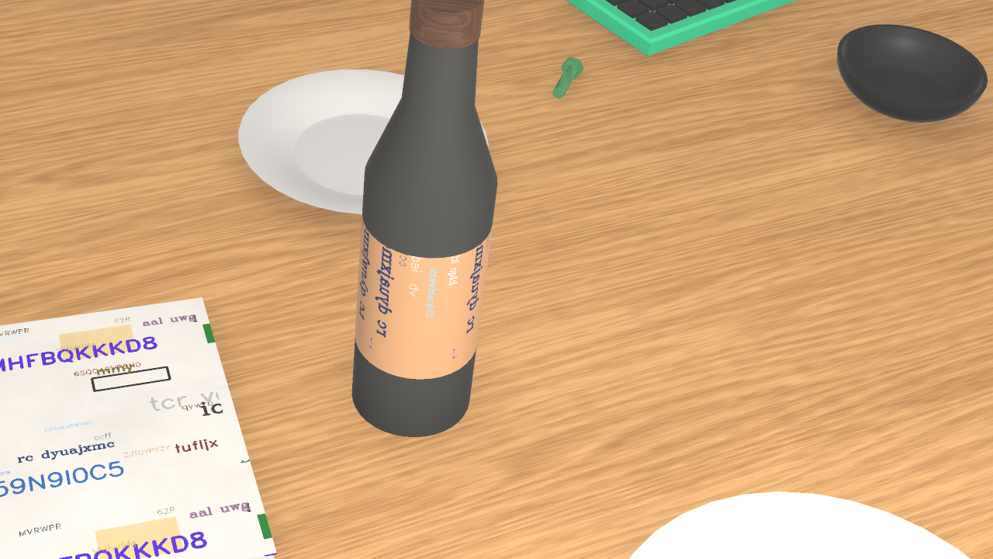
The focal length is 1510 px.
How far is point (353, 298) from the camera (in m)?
0.818
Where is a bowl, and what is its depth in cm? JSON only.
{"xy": [910, 72], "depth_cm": 104.9}
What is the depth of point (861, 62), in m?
1.044
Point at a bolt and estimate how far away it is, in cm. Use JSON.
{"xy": [567, 76], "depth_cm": 99.2}
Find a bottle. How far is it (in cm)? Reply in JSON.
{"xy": [425, 234], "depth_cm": 66.1}
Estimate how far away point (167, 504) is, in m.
0.684
